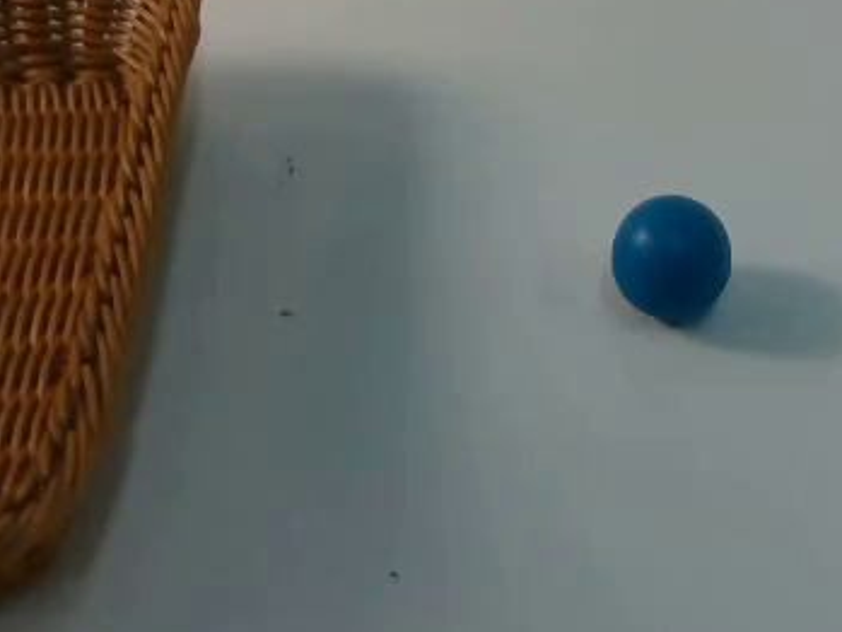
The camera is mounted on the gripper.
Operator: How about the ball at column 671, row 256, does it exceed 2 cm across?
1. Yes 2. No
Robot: 1
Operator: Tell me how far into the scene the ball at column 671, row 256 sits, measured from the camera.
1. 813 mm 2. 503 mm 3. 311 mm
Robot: 2
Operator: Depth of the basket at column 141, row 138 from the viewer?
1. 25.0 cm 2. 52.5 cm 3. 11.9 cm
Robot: 2
